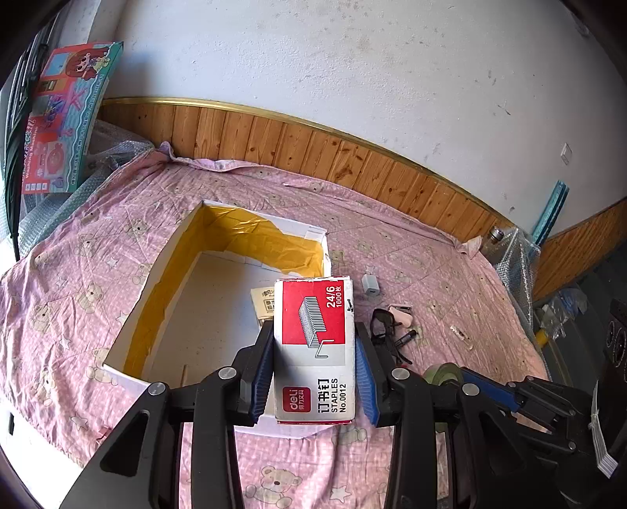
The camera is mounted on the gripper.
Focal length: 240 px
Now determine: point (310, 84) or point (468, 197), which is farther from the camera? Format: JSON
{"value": "point (468, 197)"}

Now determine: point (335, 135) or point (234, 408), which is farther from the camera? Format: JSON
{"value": "point (335, 135)"}

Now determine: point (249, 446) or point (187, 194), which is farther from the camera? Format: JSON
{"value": "point (187, 194)"}

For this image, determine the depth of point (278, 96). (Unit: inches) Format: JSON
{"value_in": 22.5}

